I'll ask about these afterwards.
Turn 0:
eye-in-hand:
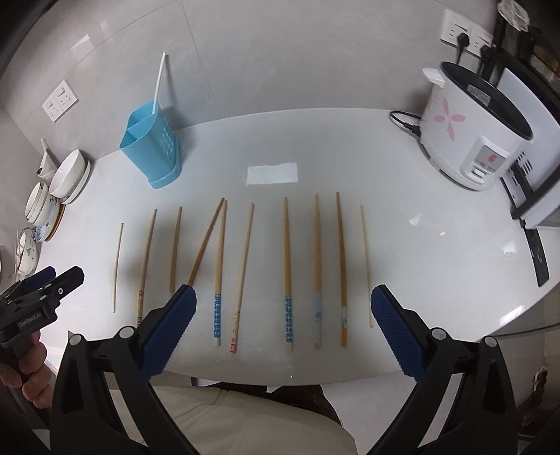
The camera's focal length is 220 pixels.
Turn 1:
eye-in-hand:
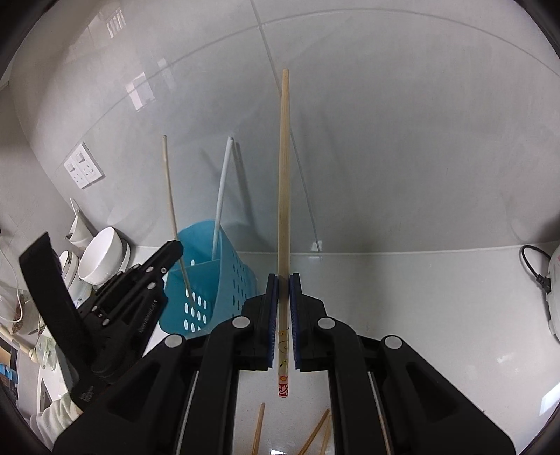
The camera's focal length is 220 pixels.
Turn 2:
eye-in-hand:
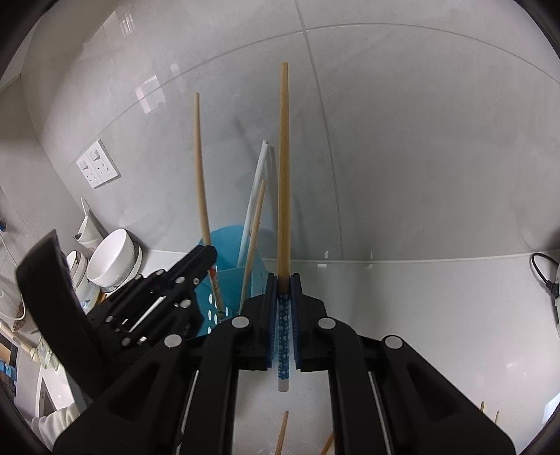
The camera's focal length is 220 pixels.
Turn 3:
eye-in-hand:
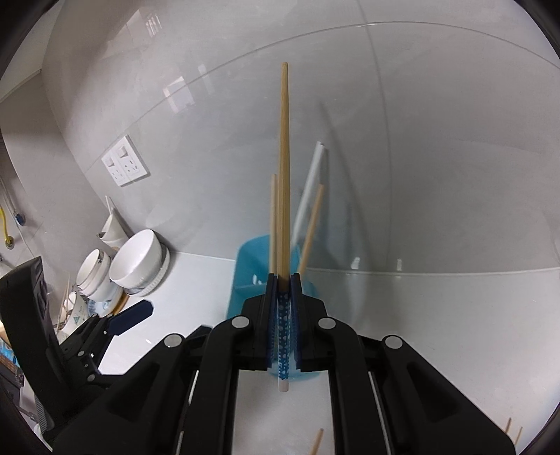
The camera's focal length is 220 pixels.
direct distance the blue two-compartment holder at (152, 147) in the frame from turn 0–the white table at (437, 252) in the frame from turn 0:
0.538 m
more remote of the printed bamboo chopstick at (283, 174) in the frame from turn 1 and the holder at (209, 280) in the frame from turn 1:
the holder
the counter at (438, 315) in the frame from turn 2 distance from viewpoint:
0.245 m
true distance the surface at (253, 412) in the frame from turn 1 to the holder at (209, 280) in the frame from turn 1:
0.204 m
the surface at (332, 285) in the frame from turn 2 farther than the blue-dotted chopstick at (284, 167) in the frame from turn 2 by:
0.210 m
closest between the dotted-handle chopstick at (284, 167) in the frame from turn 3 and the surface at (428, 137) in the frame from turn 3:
the dotted-handle chopstick at (284, 167) in the frame from turn 3
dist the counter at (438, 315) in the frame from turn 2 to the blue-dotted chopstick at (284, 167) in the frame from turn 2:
0.310 m
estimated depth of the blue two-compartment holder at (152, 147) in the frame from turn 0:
0.323 m
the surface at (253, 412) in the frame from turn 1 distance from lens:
0.216 m
